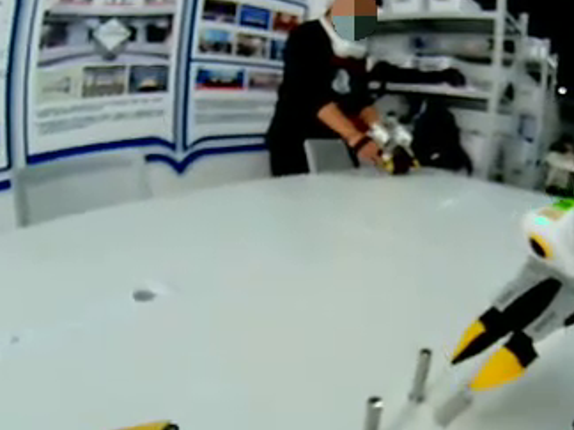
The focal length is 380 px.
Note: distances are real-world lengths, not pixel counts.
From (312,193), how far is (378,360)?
0.82 m

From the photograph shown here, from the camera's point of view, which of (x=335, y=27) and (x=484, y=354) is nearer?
(x=484, y=354)

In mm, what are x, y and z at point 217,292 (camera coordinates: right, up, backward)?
(-105, -111, -536)

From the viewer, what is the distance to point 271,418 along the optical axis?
302 millimetres

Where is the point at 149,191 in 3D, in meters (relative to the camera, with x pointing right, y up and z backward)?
(-0.422, 0.075, -1.095)

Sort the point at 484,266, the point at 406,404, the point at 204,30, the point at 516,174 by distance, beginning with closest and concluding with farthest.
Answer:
1. the point at 406,404
2. the point at 484,266
3. the point at 204,30
4. the point at 516,174

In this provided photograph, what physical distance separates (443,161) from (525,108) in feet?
4.50

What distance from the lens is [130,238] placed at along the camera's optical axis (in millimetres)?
757

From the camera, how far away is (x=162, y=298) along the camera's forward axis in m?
0.51

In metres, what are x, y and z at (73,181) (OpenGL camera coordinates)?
(-0.617, 0.107, -0.949)

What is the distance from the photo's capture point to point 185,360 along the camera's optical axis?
0.38 m

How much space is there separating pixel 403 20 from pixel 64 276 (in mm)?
2784

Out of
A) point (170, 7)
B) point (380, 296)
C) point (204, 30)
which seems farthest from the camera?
point (204, 30)

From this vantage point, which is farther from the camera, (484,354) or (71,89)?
(71,89)

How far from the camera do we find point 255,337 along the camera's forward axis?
16.87 inches

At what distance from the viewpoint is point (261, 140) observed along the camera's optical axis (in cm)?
271.2

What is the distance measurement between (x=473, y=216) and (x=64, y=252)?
1.04 metres

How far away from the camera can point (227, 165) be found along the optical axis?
2.58m

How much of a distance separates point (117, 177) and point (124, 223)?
242mm

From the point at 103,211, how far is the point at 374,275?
0.77 metres

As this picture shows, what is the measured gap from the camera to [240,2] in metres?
2.28

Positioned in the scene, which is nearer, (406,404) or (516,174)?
(406,404)

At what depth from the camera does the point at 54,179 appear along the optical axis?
91.4 centimetres
